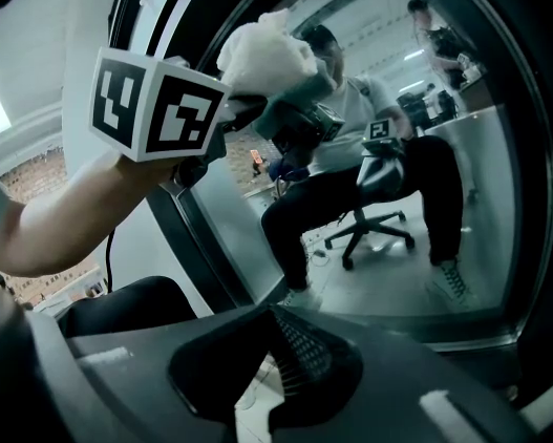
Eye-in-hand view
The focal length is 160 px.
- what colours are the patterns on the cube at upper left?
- black and white
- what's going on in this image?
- A person sits in front of a reflective glass surface with hand-held grippers, holding a white cloth up near the glass, with their reflection visible in it.
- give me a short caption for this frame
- Wiping cloth held at reflective glass
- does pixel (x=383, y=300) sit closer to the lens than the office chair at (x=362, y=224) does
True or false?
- true
